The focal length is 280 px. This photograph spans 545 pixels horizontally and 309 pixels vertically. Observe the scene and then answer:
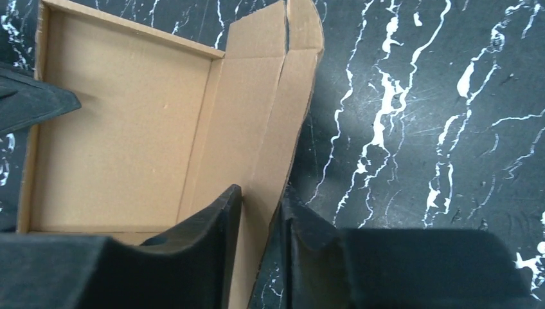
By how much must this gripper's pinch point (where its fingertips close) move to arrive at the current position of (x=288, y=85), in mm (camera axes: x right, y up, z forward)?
(15, 51, -19)

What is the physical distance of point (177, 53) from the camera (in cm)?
23.9

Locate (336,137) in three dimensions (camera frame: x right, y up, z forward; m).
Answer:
(0.058, 0.018, 0.257)

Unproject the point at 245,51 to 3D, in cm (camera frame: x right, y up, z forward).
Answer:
(-1.7, 6.8, 17.9)

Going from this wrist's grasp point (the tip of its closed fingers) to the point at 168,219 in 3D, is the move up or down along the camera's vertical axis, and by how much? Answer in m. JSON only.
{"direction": "down", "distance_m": 0.044}

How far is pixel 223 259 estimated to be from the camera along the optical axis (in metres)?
0.097

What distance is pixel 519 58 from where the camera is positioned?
0.216 m

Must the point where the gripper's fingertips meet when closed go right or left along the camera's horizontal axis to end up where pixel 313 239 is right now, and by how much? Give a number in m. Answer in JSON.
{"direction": "right", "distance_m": 0.018}

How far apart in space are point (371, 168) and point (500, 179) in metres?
0.102

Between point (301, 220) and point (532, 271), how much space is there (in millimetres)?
259

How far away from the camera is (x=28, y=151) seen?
8.32 inches

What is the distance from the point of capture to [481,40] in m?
0.220

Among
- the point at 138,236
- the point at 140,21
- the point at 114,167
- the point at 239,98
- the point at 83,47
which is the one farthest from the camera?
the point at 140,21

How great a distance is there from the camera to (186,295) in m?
0.060

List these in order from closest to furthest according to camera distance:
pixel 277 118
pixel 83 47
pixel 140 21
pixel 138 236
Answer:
pixel 277 118, pixel 83 47, pixel 138 236, pixel 140 21

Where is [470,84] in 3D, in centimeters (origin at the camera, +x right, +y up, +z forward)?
(16.2, 5.9, 22.5)

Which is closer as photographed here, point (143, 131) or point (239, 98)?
point (239, 98)

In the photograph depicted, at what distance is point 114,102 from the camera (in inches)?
8.98

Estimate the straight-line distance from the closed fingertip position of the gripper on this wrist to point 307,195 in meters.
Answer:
0.129

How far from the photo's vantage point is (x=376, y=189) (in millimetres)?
253

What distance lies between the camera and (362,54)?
24.3 cm

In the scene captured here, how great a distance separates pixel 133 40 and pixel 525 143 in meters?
0.326

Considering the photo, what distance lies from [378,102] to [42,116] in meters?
0.261

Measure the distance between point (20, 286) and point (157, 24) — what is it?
0.314m

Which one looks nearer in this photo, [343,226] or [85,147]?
[85,147]

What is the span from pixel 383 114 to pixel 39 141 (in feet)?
0.932

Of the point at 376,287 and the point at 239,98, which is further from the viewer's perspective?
the point at 239,98
